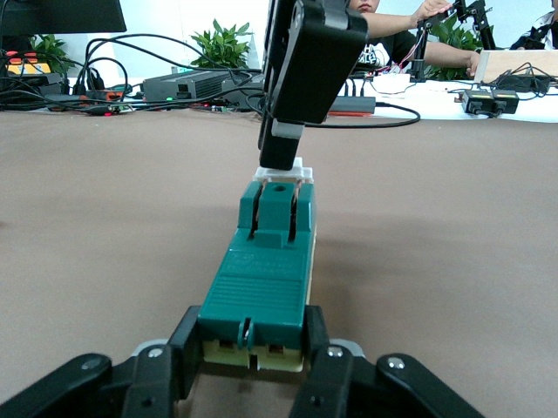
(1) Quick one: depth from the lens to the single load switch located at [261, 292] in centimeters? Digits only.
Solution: 14.7
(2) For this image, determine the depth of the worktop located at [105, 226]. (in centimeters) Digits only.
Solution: 26.1
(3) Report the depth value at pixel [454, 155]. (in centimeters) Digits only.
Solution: 40.3
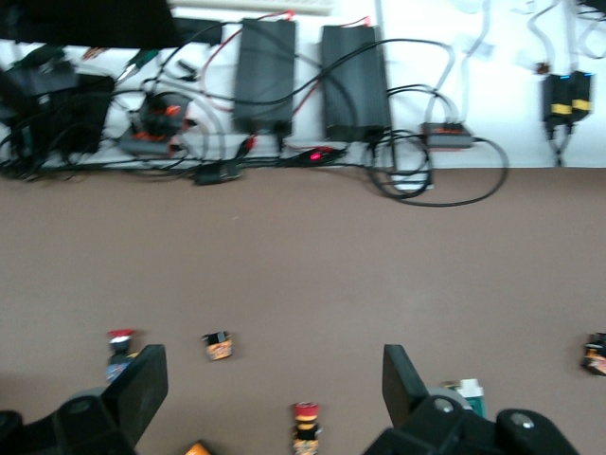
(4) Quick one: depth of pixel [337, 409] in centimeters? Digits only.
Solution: 59.6
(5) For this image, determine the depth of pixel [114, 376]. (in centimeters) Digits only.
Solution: 56.5
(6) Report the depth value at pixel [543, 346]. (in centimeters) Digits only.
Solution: 64.4
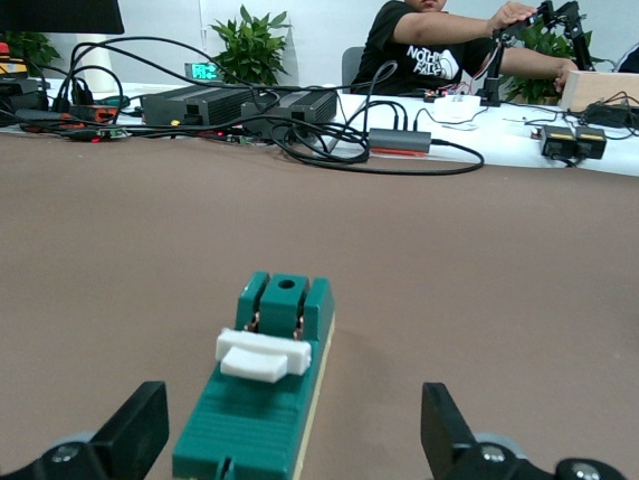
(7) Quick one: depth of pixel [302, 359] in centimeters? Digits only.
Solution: 17.4
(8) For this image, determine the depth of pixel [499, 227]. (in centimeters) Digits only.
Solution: 40.4
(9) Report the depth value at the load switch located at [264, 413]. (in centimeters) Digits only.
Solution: 16.8
